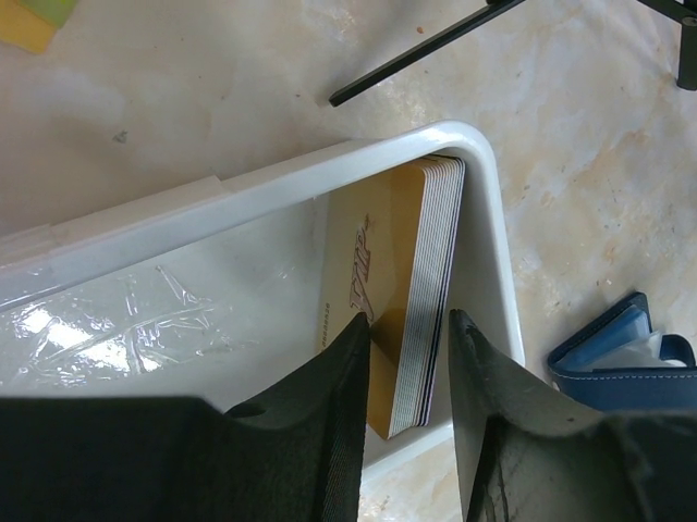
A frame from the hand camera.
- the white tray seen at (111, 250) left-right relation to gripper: Left
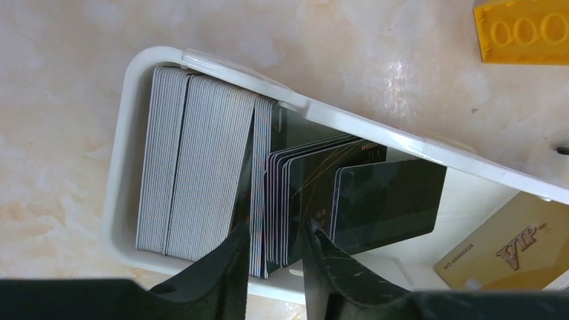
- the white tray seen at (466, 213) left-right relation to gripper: Right
